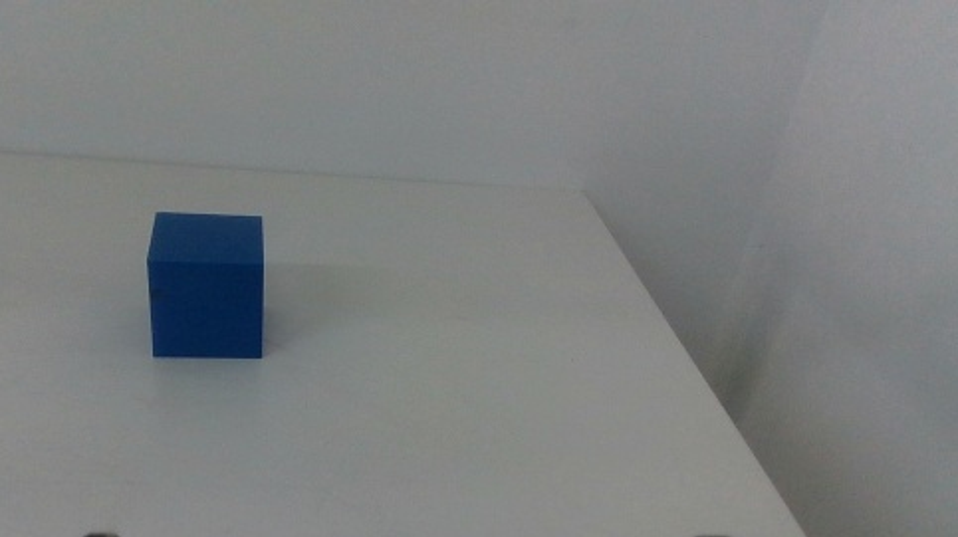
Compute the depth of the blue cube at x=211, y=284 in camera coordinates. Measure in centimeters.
40.9 centimeters
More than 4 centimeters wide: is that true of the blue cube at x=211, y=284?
Yes
